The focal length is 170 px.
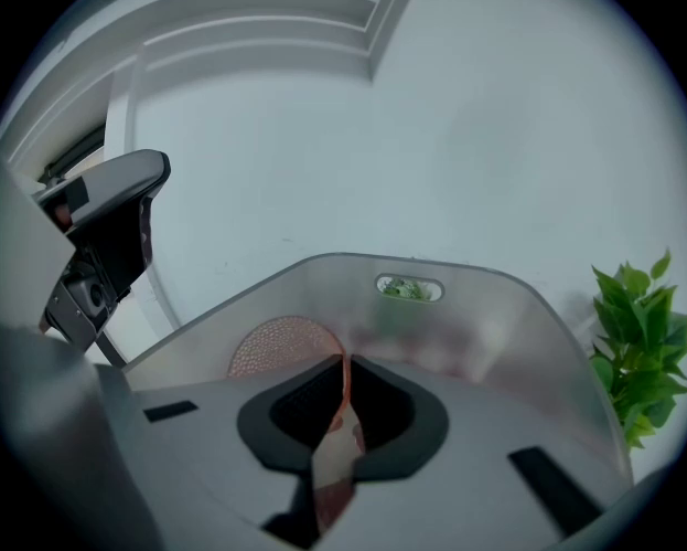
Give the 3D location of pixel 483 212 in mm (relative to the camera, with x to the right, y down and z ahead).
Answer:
(308, -136, 283)

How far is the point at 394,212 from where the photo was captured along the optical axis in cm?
55.6

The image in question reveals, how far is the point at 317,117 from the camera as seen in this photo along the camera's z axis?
45.6cm

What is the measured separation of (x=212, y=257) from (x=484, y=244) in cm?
83.0

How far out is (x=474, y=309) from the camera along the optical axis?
165 millimetres

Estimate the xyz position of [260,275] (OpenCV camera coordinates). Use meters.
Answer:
(-0.321, 0.001, 0.606)

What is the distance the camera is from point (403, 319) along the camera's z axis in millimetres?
220

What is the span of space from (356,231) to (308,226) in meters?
0.19

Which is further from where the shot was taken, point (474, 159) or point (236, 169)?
point (236, 169)

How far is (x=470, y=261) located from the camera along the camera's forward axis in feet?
1.11

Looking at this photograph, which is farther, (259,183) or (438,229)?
(259,183)

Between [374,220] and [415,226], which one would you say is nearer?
[415,226]

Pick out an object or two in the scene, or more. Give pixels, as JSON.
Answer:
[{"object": "plant", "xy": [639, 348]}, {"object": "basket wall", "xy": [491, 324]}]

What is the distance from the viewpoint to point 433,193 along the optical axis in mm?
396

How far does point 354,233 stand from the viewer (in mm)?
646

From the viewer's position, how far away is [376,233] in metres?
0.61

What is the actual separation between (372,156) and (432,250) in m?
0.38

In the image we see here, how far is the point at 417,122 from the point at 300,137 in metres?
0.39
